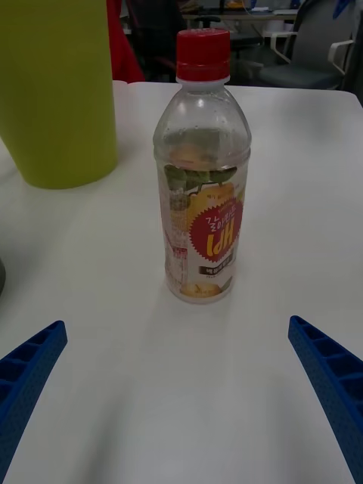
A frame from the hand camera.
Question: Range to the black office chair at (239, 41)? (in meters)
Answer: approximately 3.145 metres

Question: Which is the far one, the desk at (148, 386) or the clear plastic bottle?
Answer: the desk

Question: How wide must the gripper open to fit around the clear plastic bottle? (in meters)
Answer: approximately 0.062 metres

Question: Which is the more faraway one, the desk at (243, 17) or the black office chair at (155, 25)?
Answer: the desk

